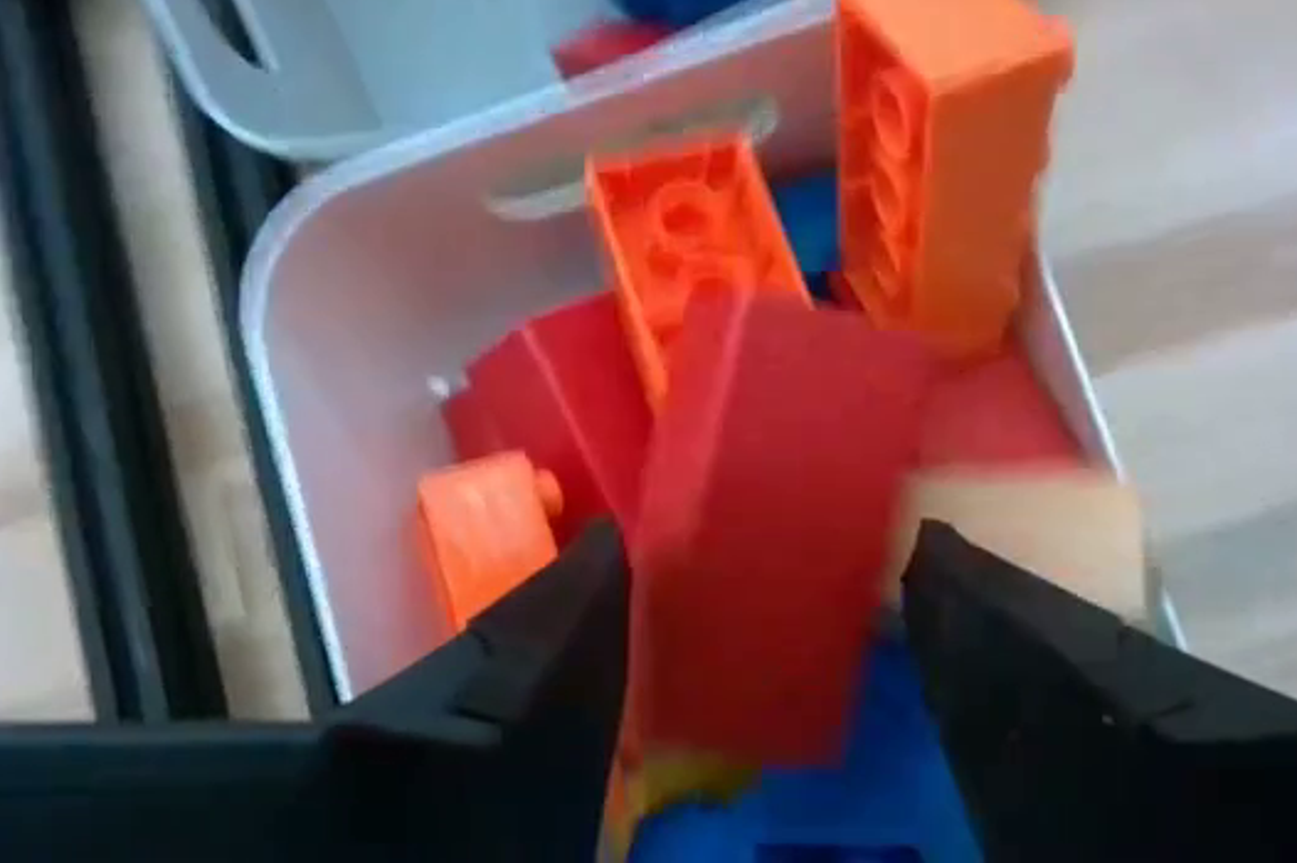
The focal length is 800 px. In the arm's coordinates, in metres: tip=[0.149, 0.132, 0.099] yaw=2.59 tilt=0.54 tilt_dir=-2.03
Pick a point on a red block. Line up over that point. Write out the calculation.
Red block: pixel (785, 440)
Where the gripper would land: (763, 565)
Offset right in the picture ≈ 0.004 m
Offset up in the picture ≈ 0.015 m
Picture right, in the arm's axes = (cos(yaw), sin(yaw)) = (cos(2.59), sin(2.59)) = (-0.852, 0.524)
Picture up, in the arm's axes = (-sin(yaw), cos(yaw)) = (-0.524, -0.852)
Move = offset right × picture right + offset up × picture up = 0.004 × (-0.852, 0.524) + 0.015 × (-0.524, -0.852) = (-0.011, -0.011) m
Target = tip + move = (0.149, 0.132) + (-0.011, -0.011) = (0.138, 0.121) m
Length of the move = √((-0.011)² + (-0.011)²) = 0.016 m
Lined up before moving (within 0.02 m)? 0.016 < 0.02, so yes
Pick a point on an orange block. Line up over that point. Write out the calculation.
Orange block: pixel (691, 233)
Where the gripper would land: (763, 565)
Offset right in the picture ≈ -0.011 m
Offset up in the picture ≈ 0.061 m
Picture right, in the arm's axes = (cos(yaw), sin(yaw)) = (cos(2.59), sin(2.59)) = (-0.852, 0.524)
Picture up, in the arm's axes = (-sin(yaw), cos(yaw)) = (-0.524, -0.852)
Move = offset right × picture right + offset up × picture up = -0.011 × (-0.852, 0.524) + 0.061 × (-0.524, -0.852) = (-0.023, -0.058) m
Target = tip + move = (0.149, 0.132) + (-0.023, -0.058) = (0.126, 0.074) m
Length of the move = √((-0.023)² + (-0.058)²) = 0.062 m
Lined up before moving (within 0.02 m)? 0.062 ≥ 0.02, so no
